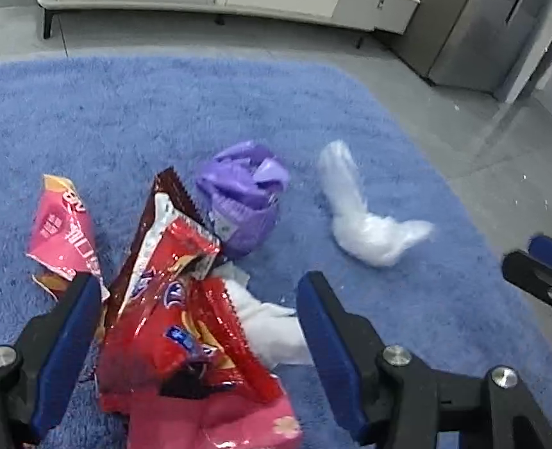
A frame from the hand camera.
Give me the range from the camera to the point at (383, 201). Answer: Its depth is about 32.6 cm.
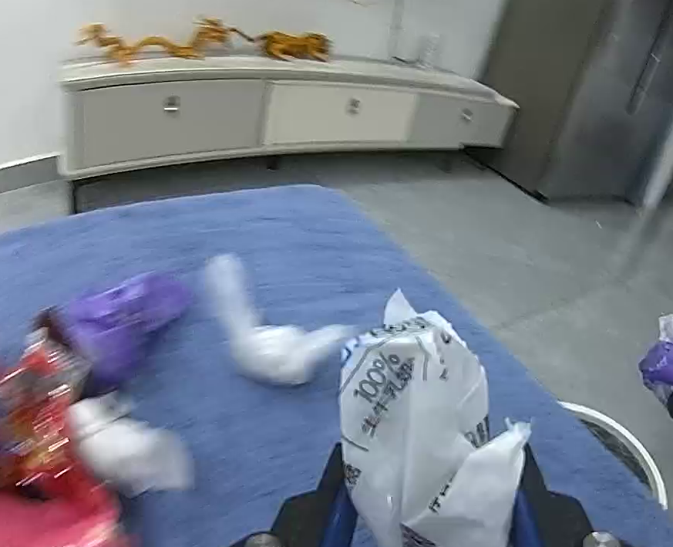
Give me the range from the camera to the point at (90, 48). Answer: Its depth is about 121.5 cm.
